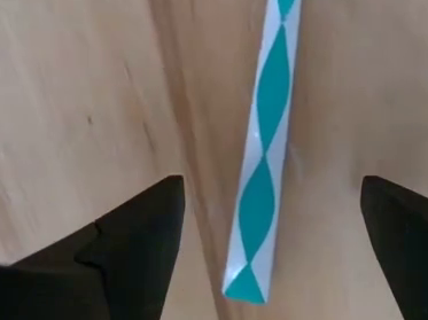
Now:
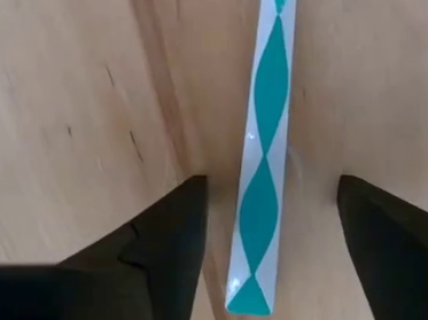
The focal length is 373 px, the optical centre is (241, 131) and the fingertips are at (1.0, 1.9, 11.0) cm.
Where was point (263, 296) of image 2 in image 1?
[257, 285]
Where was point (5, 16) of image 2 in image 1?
[38, 15]
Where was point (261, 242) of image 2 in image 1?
[258, 233]
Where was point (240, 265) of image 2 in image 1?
[237, 254]
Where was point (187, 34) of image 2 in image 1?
[200, 38]
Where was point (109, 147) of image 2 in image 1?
[125, 136]
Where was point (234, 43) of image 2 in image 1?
[242, 47]
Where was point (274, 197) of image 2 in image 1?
[272, 192]
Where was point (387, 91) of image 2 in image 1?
[383, 97]
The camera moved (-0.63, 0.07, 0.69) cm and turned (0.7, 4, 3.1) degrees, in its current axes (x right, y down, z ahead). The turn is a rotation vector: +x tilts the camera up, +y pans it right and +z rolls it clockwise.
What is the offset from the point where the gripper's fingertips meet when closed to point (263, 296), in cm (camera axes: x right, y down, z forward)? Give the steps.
In image 1: (257, 285)
Lens distortion: small
Corrected for the turn = (257, 285) rotated by (-0.7, -4, -3.1) degrees = (239, 290)
Parallax in x = 239 - 263 = -24 px
Pixels from centre = 239 - 241 = -2 px
Depth = (focal length * move right - pixels from centre * move ahead) / parallax = (373 * (-0.63) - (-2) * 0.69) / (-24) = (-234.99 - (-1.38)) / (-24) = -233.61 / (-24) = 9.7 cm
Right of the camera = (x - centre x) * depth / focal length = (263 - 241) * 9.7 / 373 = 0.6 cm
Down from the camera = (y - centre y) * depth / focal length = (296 - 131) * 9.7 / 373 = 4.3 cm
Offset = (right, down, depth) - fingertips = (0.6, 4.3, 9.7) - (1.0, 1.9, 11.0) = (-0.4, 2.4, -1.3) cm
If I closed now, would that point be between the fingertips? no
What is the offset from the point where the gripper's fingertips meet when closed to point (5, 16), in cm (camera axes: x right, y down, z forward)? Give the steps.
In image 1: (38, 15)
Lens distortion: small
Corrected for the turn = (38, 15) rotated by (-0.7, -4, -3.1) degrees = (-3, 27)
Parallax in y = 27 - 16 = 11 px
Pixels from centre = 27 - 131 = -104 px
Depth = (focal length * move down - pixels from centre * move ahead) / parallax = (373 * 0.07 - (-104) * 0.69) / 11 = (26.11 - (-71.76)) / 11 = 97.87 / 11 = 8.9 cm
Right of the camera = (x - centre x) * depth / focal length = (5 - 241) * 8.9 / 373 = -5.6 cm
Down from the camera = (y - centre y) * depth / focal length = (16 - 131) * 8.9 / 373 = -2.7 cm
Offset = (right, down, depth) - fingertips = (-5.6, -2.7, 8.9) - (1.0, 1.9, 11.0) = (-6.6, -4.6, -2.1) cm
If I closed now, would that point be between the fingertips? no
